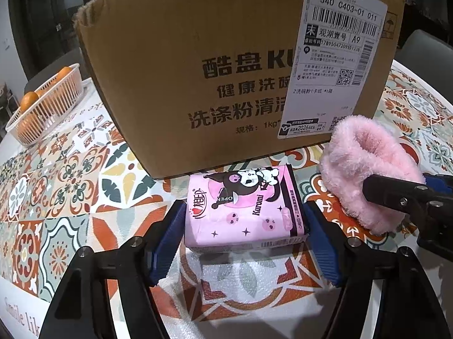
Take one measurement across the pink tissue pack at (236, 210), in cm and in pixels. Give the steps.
Real size: about 6.9 cm
Endpoints: (186, 215), (301, 204)
Size in the image = sqrt((301 - 186)^2 + (215 - 204)^2) = 116 px
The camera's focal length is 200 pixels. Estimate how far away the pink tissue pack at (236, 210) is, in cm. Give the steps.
Distance = focal length * real size / size in the image = 200 * 6.9 / 116 = 11.9 cm
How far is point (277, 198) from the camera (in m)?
0.115
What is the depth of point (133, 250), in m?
0.067
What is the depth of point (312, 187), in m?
0.153
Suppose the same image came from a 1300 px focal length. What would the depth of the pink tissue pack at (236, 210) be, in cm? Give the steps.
Distance = focal length * real size / size in the image = 1300 * 6.9 / 116 = 77.3 cm
